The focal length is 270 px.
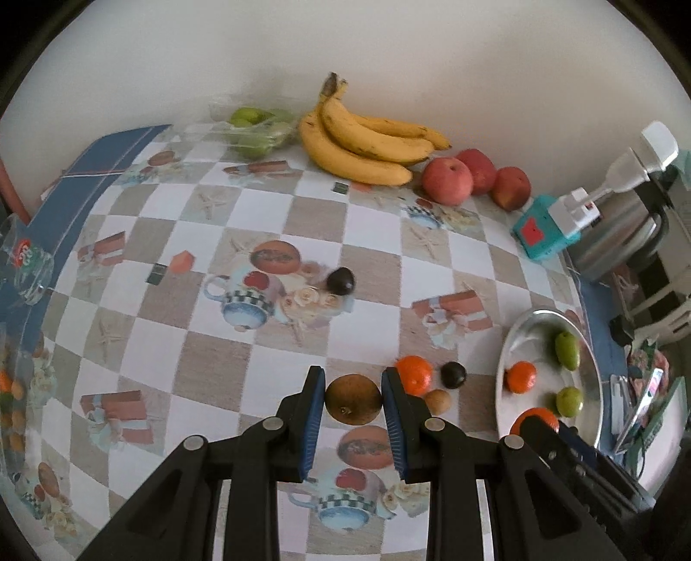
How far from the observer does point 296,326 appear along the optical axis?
0.24 m

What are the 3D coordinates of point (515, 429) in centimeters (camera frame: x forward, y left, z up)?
(13.7, -10.9, -8.3)

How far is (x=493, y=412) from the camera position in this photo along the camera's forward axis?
9.27 inches

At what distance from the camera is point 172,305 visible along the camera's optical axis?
22.0cm

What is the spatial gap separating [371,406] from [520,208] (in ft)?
1.47

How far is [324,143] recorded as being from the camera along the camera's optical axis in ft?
1.00

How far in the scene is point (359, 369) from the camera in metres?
0.23

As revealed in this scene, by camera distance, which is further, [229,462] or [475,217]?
[475,217]

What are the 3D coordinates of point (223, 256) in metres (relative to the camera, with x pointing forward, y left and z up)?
(0.252, 0.133, 0.050)

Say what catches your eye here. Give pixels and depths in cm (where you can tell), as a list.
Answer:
- small brown fruit (439, 400): 21.1 cm
- glass (28, 266)
- brown round fruit (353, 398): 11.2 cm

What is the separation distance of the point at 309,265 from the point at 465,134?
369 millimetres

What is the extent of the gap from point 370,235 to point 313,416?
0.24 meters

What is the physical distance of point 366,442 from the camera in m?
0.21

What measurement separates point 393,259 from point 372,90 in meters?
0.29

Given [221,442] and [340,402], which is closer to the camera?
[221,442]

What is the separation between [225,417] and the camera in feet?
0.63

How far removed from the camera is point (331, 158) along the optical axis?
12.14 inches

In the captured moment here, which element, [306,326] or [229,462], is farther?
[306,326]
